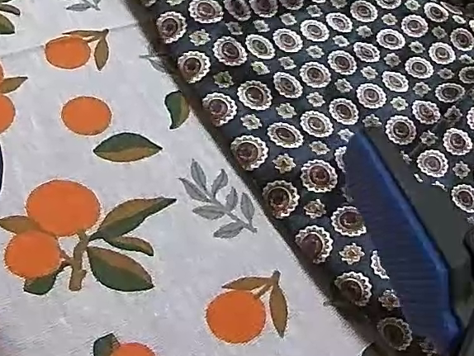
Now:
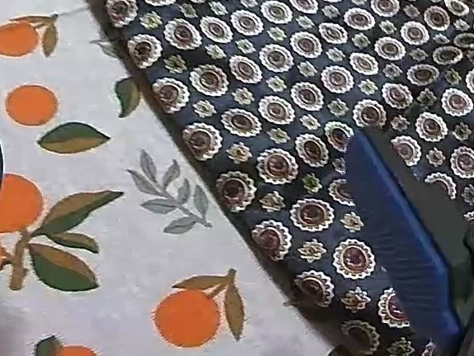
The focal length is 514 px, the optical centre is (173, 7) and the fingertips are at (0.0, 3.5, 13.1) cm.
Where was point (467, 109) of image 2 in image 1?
out of view
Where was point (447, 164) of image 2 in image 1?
[471, 176]
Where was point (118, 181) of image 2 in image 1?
[170, 188]
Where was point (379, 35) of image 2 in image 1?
[409, 54]
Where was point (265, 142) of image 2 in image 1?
[307, 153]
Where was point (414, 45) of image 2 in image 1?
[441, 64]
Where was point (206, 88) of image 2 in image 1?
[251, 103]
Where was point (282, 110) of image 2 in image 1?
[321, 123]
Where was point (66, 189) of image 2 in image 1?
[121, 196]
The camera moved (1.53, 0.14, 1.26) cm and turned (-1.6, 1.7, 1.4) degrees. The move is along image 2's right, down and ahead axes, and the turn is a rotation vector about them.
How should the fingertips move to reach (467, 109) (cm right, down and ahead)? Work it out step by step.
Same point in image 1: out of view, so can't triangulate
Estimated depth ≈ 20.3 cm
Right of the camera ≈ 13.4 cm
Down from the camera ≈ 4.7 cm
Offset = (right, down, depth) − fingertips = (13.4, 4.7, 20.3) − (0.0, 3.5, 13.1) = (13.4, 1.2, 7.2) cm
Between the fingers? no
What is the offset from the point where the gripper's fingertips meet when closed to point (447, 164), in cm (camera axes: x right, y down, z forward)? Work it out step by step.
Same point in image 1: (471, 176)
Lens distortion: too large to triangulate
Estimated depth ≈ 18.9 cm
Right of the camera ≈ 11.7 cm
Down from the camera ≈ 6.7 cm
Offset = (right, down, depth) − fingertips = (11.7, 6.7, 18.9) − (0.0, 3.5, 13.1) = (11.7, 3.2, 5.8) cm
Between the fingers? no
